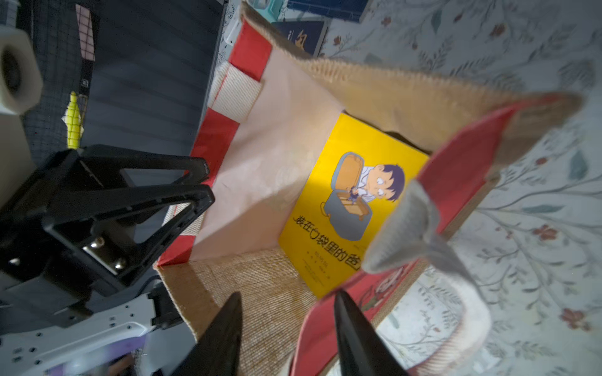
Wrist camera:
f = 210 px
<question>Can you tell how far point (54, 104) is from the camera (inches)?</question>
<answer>15.3 inches.</answer>
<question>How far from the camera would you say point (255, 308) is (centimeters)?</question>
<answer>23.4 centimeters.</answer>
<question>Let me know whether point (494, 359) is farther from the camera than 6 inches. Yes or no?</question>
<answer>Yes.</answer>
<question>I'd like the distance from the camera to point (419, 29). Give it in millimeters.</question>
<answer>298 millimeters.</answer>
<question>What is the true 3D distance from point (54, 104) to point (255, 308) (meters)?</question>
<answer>0.503 meters.</answer>
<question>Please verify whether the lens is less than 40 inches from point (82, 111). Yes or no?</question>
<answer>Yes.</answer>
